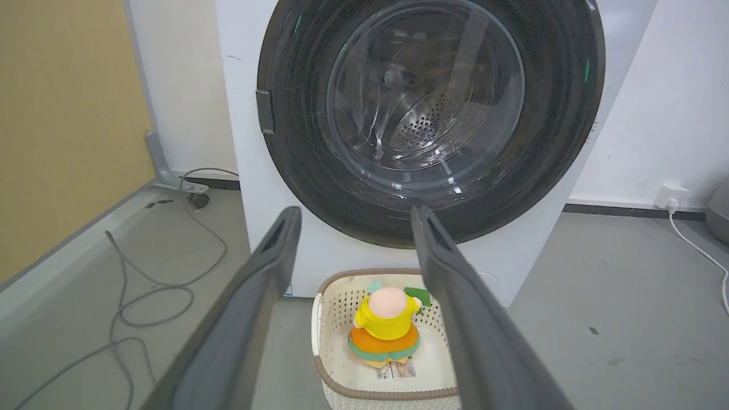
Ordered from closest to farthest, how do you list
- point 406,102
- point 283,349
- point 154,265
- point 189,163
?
point 406,102, point 283,349, point 154,265, point 189,163

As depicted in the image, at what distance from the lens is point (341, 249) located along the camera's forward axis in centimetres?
58.0

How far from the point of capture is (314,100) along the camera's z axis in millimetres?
427

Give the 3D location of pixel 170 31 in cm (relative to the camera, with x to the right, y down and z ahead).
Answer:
(-60.3, -52.9, 83.9)

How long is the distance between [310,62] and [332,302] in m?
0.445

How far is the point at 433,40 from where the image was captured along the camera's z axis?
40.8 centimetres

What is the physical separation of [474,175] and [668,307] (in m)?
0.785

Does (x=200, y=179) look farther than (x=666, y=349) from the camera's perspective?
Yes

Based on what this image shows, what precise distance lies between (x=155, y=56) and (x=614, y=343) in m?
1.540

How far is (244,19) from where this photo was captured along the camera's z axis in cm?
37.1

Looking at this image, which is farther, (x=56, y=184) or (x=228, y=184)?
(x=228, y=184)

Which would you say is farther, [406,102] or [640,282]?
[640,282]

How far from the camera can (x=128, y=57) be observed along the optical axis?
0.830 metres

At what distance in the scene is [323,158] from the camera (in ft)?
1.518

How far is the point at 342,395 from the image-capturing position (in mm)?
383

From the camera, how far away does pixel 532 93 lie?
41.0 cm

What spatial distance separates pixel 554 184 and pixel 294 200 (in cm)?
44.7

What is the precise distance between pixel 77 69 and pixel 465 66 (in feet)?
3.109

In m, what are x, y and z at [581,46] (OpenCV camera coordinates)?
(0.286, -0.201, 0.347)

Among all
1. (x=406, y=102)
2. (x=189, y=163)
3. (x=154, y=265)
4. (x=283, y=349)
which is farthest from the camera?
(x=189, y=163)

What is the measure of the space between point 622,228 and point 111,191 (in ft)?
6.004

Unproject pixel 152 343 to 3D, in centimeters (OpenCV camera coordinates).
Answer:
(-44.7, 30.6, 57.2)

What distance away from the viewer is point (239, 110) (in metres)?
0.432
